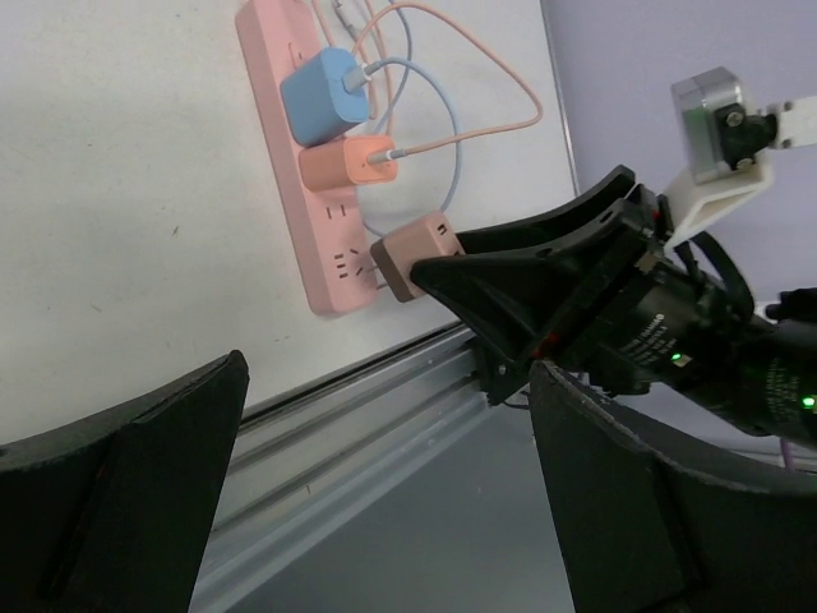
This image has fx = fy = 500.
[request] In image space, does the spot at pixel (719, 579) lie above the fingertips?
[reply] no
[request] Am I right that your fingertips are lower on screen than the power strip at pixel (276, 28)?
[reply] yes
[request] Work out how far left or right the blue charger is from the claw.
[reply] left: 1.8 inches
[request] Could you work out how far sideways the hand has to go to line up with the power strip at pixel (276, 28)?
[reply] left: 3.0 inches
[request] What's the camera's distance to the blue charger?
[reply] ~11.2 inches
